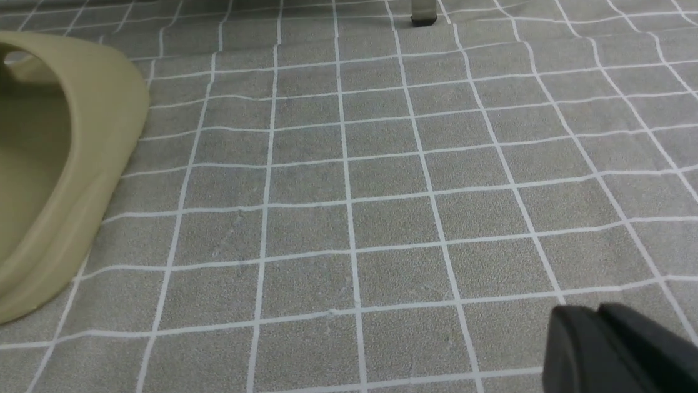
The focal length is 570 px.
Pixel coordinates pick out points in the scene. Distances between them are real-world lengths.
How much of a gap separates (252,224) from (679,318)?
0.720 feet

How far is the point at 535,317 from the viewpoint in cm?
26.3

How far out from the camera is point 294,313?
27.5 cm

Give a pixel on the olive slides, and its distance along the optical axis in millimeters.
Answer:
(27, 169), 347 millimeters

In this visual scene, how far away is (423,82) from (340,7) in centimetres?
14.8

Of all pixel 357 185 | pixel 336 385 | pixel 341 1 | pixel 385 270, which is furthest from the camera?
pixel 341 1

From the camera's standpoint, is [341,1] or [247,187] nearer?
[247,187]

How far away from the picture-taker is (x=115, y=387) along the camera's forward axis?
9.90 inches

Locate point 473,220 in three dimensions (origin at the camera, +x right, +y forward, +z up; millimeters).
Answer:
(69, 313, -14)

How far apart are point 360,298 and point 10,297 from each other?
0.553 ft

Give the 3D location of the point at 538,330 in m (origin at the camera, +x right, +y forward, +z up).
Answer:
(0.087, 0.258, -0.062)

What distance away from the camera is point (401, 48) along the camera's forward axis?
460 mm

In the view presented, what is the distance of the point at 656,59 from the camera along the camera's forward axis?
1.389 feet

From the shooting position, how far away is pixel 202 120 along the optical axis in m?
0.40

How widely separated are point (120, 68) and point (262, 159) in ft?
0.40

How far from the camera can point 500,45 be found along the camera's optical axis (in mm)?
453

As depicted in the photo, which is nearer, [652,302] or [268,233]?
[652,302]

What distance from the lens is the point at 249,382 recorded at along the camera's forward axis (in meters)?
0.25
